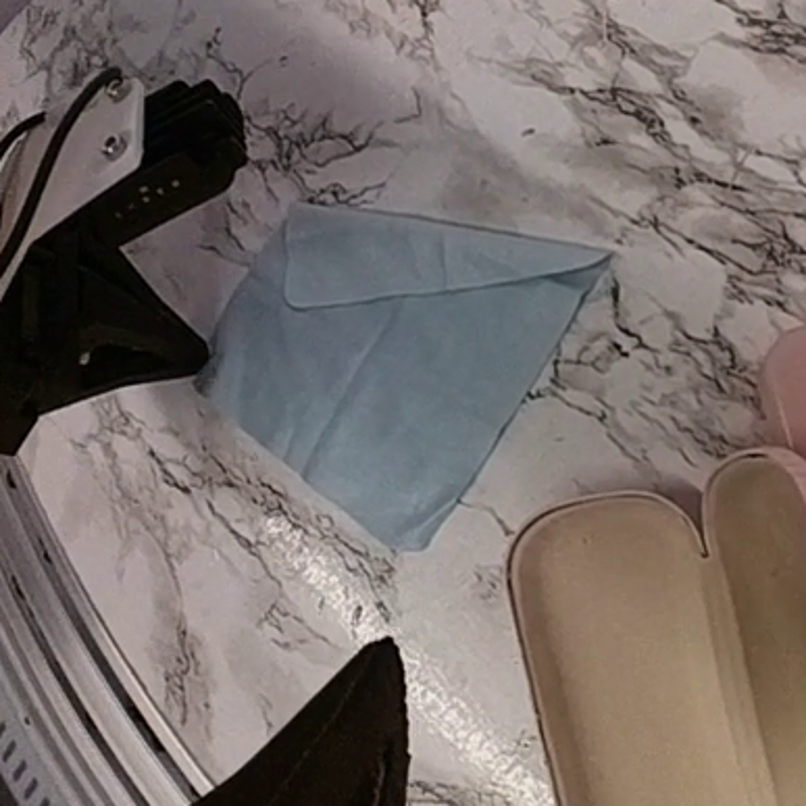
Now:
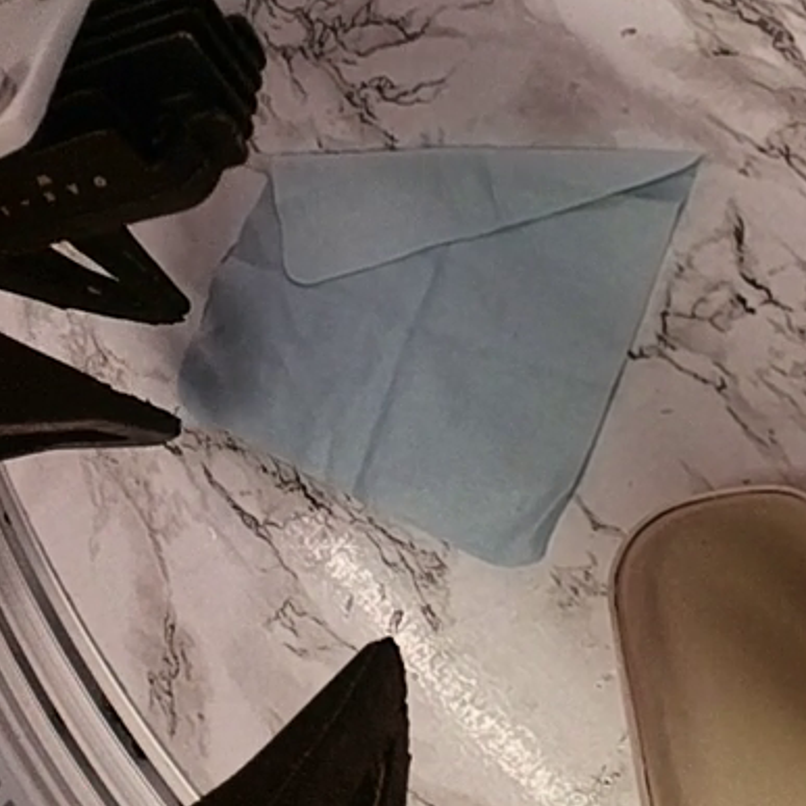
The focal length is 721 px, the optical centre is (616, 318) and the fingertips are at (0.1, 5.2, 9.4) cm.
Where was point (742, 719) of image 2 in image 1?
[626, 686]
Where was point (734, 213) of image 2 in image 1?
[611, 276]
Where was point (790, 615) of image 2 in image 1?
[658, 598]
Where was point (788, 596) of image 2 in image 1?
[655, 582]
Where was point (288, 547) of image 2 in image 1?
[274, 561]
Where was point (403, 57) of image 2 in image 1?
[352, 166]
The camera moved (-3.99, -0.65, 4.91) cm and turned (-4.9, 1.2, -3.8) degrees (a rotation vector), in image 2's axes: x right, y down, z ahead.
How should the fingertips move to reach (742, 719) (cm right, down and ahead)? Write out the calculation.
In image 1: (626, 686)
Lens distortion: too large to triangulate
Depth by eye ≈ 16.0 cm
Right of the camera ≈ 3.2 cm
Down from the camera ≈ 10.1 cm
Offset = (right, down, depth) - fingertips = (3.2, 10.1, 16.0) - (0.1, 5.2, 9.4) = (3.1, 4.9, 6.6) cm
Would closing now pinch that exact spot? no
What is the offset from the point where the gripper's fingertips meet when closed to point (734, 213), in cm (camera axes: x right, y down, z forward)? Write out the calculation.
In image 1: (611, 276)
Lens distortion: small
Without the rotation = (611, 276) rotated by (4.9, -1.2, 3.8) degrees = (601, 213)
Shift in x = 601 - 734 = -133 px
Pixels from centre = 601 - 616 = -15 px
Depth = (focal length × move right - pixels from centre × move ahead) / shift = (721 × (-3.99) - (-15) × 4.91) / (-133) = (-2876.79 - (-73.65)) / (-133) = -2803.14 / (-133) = 21.1 cm
Right of the camera = (x - centre x) × depth / focal length = (734 - 616) × 21.1 / 721 = 3.5 cm
Down from the camera = (y - centre y) × depth / focal length = (213 - 318) × 21.1 / 721 = -3.1 cm
Offset = (right, down, depth) - fingertips = (3.5, -3.1, 21.1) - (0.1, 5.2, 9.4) = (3.4, -8.3, 11.7) cm
Would closing now pinch that exact spot? no
